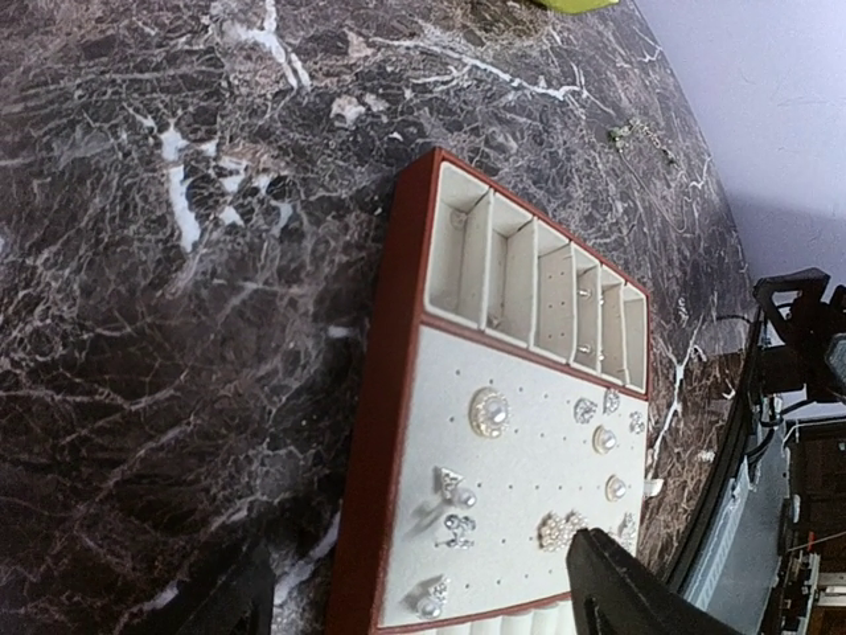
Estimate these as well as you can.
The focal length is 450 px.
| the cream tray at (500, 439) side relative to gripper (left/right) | right |
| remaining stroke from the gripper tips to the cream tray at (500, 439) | 5.1 centimetres |
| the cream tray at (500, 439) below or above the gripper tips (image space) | above |
